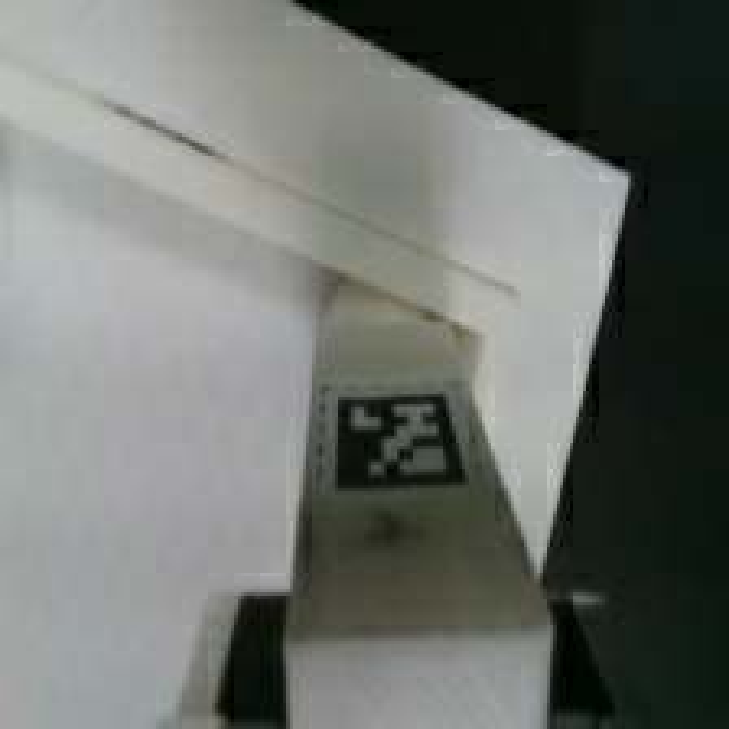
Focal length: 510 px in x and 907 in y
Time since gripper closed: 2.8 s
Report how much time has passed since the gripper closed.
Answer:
2.8 seconds
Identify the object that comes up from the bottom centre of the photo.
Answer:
It looks like a gripper finger with a square black-and-white marker on it.
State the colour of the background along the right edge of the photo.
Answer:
The background along the right edge is very dark, almost black.
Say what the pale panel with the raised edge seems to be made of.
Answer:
Smooth white plastic, it seems
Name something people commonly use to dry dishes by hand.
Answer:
A tea towel
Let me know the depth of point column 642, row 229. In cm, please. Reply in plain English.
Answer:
Somewhere near 14.8 cm.
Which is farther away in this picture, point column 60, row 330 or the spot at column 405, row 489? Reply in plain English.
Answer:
Looks like point column 60, row 330.
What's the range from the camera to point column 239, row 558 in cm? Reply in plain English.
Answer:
It's about 15.8 cm away.
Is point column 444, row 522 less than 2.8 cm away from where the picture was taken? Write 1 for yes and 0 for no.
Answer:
0
